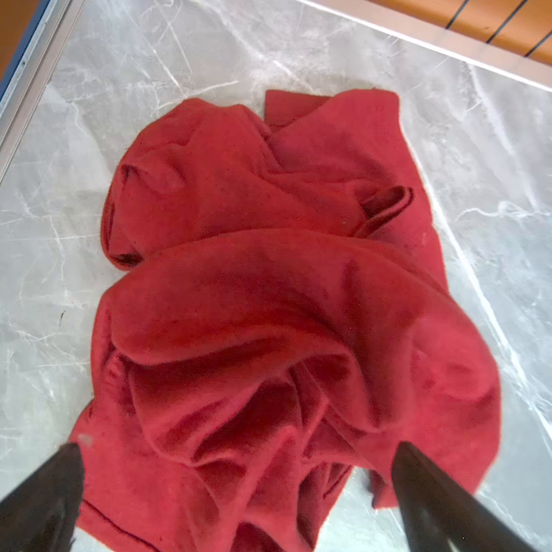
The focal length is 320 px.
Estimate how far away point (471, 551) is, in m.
0.066
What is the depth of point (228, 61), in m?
0.247
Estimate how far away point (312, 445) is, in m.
0.162
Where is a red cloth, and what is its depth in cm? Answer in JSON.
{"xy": [289, 349], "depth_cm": 12.4}
